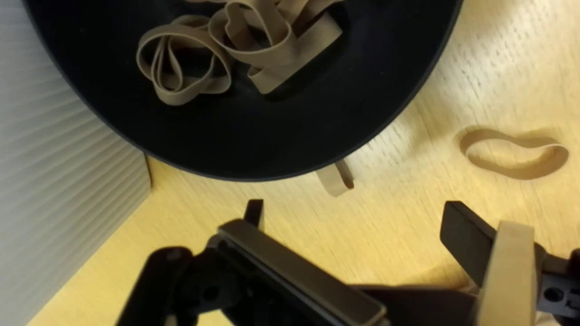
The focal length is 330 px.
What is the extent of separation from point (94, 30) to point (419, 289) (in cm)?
18.5

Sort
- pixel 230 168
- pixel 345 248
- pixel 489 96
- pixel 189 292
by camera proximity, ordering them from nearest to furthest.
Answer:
1. pixel 189 292
2. pixel 230 168
3. pixel 489 96
4. pixel 345 248

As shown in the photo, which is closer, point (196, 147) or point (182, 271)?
point (182, 271)

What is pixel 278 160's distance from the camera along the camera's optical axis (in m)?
0.161

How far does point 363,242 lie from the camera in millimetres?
243

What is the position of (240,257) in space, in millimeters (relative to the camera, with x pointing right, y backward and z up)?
(-16, -105, -29)

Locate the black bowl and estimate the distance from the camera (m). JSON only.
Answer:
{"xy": [280, 140], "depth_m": 0.173}

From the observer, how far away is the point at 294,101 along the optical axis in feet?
0.619

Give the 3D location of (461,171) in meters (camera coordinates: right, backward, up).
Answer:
(0.106, -0.207, -0.004)

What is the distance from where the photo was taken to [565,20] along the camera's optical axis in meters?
0.164

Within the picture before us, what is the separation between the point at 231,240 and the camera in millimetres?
111

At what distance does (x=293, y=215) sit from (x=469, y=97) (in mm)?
136

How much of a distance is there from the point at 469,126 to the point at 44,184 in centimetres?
22.6

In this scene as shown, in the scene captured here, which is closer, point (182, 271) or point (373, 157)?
point (182, 271)

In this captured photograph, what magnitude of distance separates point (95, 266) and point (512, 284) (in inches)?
12.92

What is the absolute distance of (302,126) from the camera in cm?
17.6

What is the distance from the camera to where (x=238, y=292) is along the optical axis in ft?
0.371

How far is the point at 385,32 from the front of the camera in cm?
16.0
